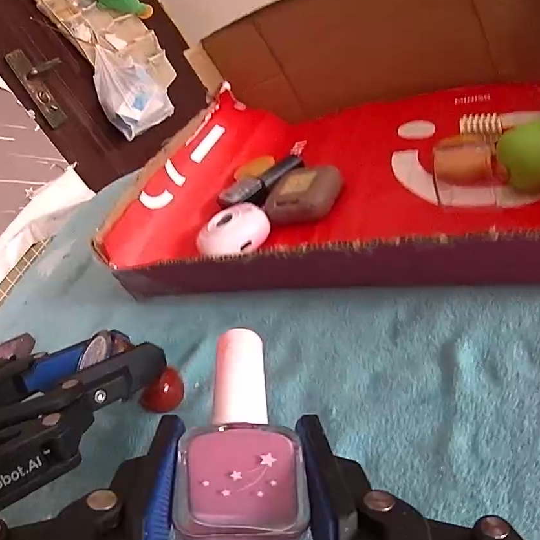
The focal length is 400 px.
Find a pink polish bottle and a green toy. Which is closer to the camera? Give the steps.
Pink polish bottle: pixel (242, 491), depth ≈ 9.3 cm
Green toy: pixel (533, 152), depth ≈ 15.1 cm
Comparison: 9.3 < 15.1
Closer to the camera: pink polish bottle
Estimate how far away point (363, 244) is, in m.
0.16
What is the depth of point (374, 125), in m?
0.31
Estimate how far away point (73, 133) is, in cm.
90.1
